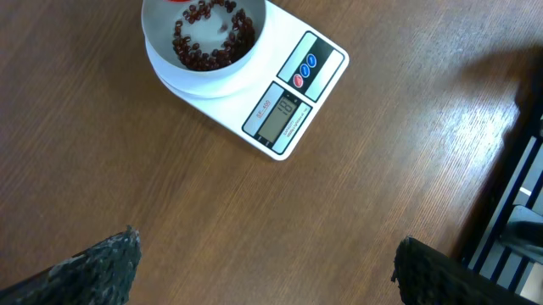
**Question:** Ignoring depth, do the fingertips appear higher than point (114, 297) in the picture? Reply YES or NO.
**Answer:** YES

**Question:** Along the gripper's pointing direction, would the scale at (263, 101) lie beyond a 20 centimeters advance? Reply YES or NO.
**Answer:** YES

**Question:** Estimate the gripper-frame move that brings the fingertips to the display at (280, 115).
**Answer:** right 1.0 centimeters; down 2.8 centimeters; forward 23.1 centimeters

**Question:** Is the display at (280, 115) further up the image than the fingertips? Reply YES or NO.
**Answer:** YES

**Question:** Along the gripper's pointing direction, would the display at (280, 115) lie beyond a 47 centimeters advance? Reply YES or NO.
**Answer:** NO

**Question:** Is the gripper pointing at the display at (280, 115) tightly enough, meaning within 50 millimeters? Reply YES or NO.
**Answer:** YES

